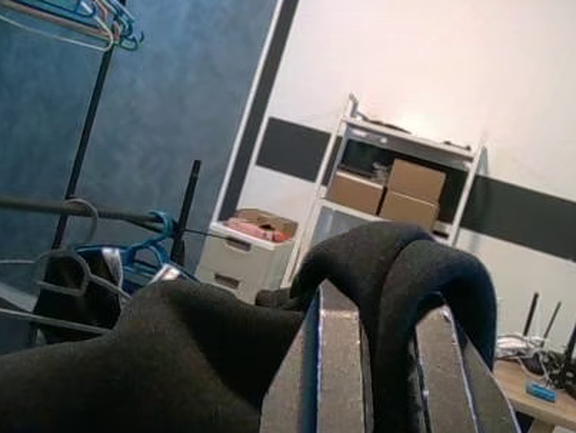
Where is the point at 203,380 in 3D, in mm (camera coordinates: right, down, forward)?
(-17, 34, 121)

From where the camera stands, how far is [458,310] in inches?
4.22

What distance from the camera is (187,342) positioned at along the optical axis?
12.6 cm

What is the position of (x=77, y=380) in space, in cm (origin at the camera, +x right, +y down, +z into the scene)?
(-4.2, 3.3, 11.9)

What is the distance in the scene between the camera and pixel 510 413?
74 mm

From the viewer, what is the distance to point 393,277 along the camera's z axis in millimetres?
92

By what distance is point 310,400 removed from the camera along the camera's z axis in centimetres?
7.4

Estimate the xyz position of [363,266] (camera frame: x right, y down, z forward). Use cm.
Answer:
(1.3, 0.8, 9.6)

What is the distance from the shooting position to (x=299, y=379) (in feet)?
0.254

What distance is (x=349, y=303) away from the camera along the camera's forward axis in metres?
0.091

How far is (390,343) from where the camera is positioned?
85 mm

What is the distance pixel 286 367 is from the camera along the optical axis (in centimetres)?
8.2
